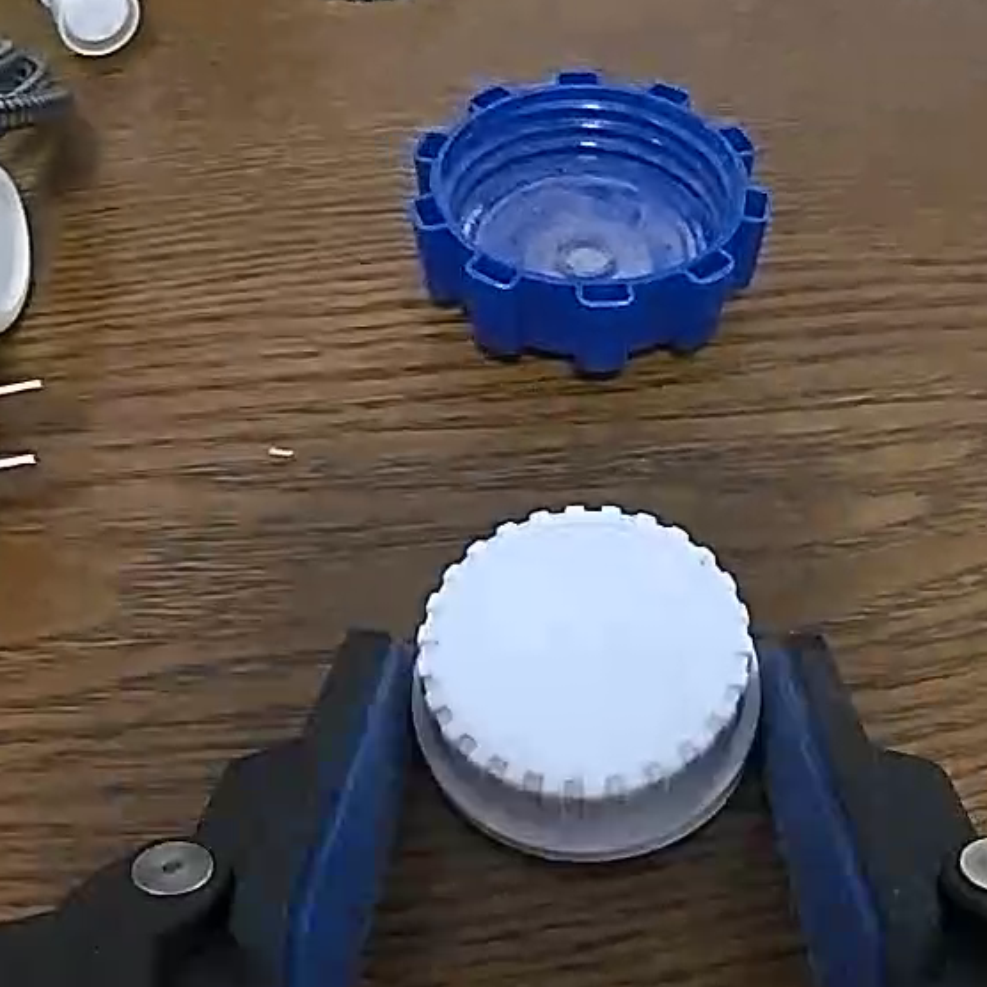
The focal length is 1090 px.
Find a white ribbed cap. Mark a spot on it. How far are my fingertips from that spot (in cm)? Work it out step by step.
Where the fingertips would meet: pixel (593, 678), depth ≈ 12.9 cm
White ribbed cap: pixel (586, 705), depth ≈ 11.1 cm
Forward = object depth - fingertip depth = 11.1 - 12.9 = -1.8 cm
Right of the fingertips ≈ -0.1 cm
Down from the fingertips ≈ -0.2 cm
Straight-line distance = √(forward² + right² + down²) = √((-1.8)² + (-0.1)² + (-0.2)²) = 1.8 cm
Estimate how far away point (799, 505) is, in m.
0.15
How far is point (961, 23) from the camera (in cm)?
23.3
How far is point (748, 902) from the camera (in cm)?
11.3
